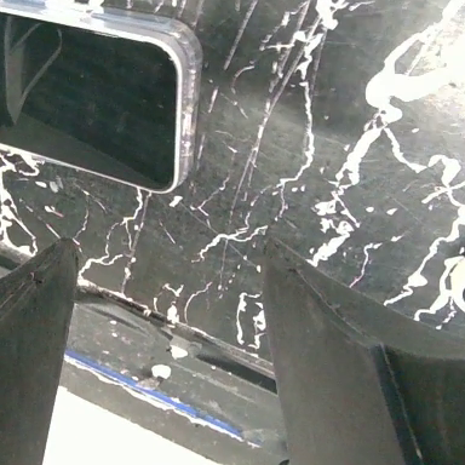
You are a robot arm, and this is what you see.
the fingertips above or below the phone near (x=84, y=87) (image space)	Below
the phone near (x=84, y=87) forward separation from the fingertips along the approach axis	7.5 centimeters
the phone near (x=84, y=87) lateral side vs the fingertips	Left
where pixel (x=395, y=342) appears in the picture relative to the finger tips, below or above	Below
